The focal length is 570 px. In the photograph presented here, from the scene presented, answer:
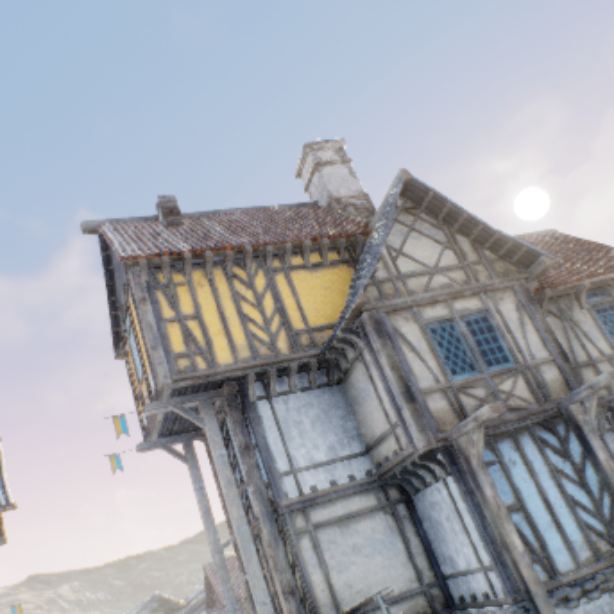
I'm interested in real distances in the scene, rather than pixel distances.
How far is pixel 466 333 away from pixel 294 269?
445cm

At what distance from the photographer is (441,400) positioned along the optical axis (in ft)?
37.8

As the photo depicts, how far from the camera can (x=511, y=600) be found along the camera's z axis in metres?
10.1

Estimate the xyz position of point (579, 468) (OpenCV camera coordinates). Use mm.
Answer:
(5358, 3241, 11709)

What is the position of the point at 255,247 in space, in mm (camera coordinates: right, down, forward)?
(-1299, -1393, 13969)

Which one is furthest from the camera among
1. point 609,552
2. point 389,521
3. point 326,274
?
point 326,274

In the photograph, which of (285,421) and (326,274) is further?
(326,274)

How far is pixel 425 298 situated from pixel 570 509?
16.4 feet

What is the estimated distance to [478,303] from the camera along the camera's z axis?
13.0 meters

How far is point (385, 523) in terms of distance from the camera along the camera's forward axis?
12277 mm

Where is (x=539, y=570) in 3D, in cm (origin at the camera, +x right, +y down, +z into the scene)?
(415, 476, 1041)

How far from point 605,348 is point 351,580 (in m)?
8.54

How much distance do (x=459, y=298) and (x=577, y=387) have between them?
3036mm

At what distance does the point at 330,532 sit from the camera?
463 inches

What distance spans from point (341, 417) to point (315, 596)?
12.9ft

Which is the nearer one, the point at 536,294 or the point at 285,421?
the point at 285,421

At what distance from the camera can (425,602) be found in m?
11.6

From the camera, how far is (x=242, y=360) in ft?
41.3

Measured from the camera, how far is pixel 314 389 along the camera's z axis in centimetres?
1346

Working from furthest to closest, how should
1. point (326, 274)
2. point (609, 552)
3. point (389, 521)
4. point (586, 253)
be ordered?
point (586, 253) → point (326, 274) → point (389, 521) → point (609, 552)

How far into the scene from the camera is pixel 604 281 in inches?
619

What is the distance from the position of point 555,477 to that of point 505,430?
4.10 feet

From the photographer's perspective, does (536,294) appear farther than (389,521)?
Yes
